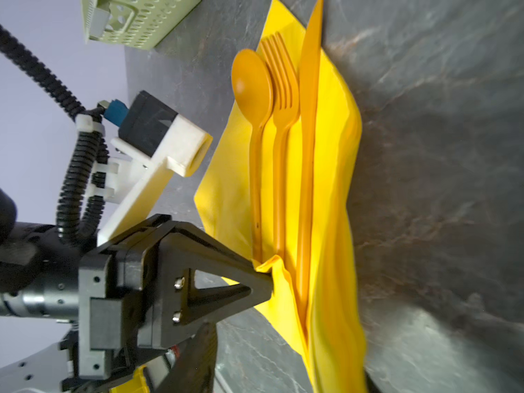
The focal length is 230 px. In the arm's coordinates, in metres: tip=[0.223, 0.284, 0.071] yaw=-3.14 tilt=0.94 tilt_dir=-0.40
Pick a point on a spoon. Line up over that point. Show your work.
Spoon: at (253, 86)
Spot straight below the gripper: (346, 286)
Offset right in the picture ≈ -0.065 m
Offset up in the picture ≈ 0.111 m
Picture right, in the arm's axes = (cos(yaw), sin(yaw)) = (cos(-3.14), sin(-3.14)) = (-1.000, -0.002)
Picture up, in the arm's axes = (-sin(yaw), cos(yaw)) = (0.002, -1.000)
Move = offset right · picture right + offset up · picture up = -0.065 · (-1.000, -0.002) + 0.111 · (0.002, -1.000) = (0.065, -0.111) m
Goal = tip + move = (0.223, 0.284) + (0.065, -0.111) = (0.288, 0.173) m
Distance to move = √(0.065² + (-0.111)²) = 0.129 m
Lined up before moving (within 0.02 m)? 0.129 ≥ 0.02, so no
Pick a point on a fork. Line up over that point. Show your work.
Fork: at (281, 104)
Spot straight below the gripper: (346, 286)
Offset right in the picture ≈ -0.046 m
Offset up in the picture ≈ 0.098 m
Picture right, in the arm's axes = (cos(yaw), sin(yaw)) = (cos(-3.14), sin(-3.14)) = (-1.000, -0.002)
Picture up, in the arm's axes = (-sin(yaw), cos(yaw)) = (0.002, -1.000)
Move = offset right · picture right + offset up · picture up = -0.046 · (-1.000, -0.002) + 0.098 · (0.002, -1.000) = (0.046, -0.098) m
Goal = tip + move = (0.223, 0.284) + (0.046, -0.098) = (0.269, 0.186) m
Distance to move = √(0.046² + (-0.098)²) = 0.108 m
Lined up before moving (within 0.02 m)? 0.108 ≥ 0.02, so no
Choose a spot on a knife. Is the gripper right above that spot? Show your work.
Knife: at (308, 115)
Spot straight below the gripper: (346, 286)
Offset right in the picture ≈ -0.023 m
Offset up in the picture ≈ 0.089 m
Picture right, in the arm's axes = (cos(yaw), sin(yaw)) = (cos(-3.14), sin(-3.14)) = (-1.000, -0.002)
Picture up, in the arm's axes = (-sin(yaw), cos(yaw)) = (0.002, -1.000)
Move = offset right · picture right + offset up · picture up = -0.023 · (-1.000, -0.002) + 0.089 · (0.002, -1.000) = (0.023, -0.089) m
Goal = tip + move = (0.223, 0.284) + (0.023, -0.089) = (0.246, 0.195) m
Distance to move = √(0.023² + (-0.089)²) = 0.092 m
Lined up (within 0.02 m)? 0.092 ≥ 0.02, so no
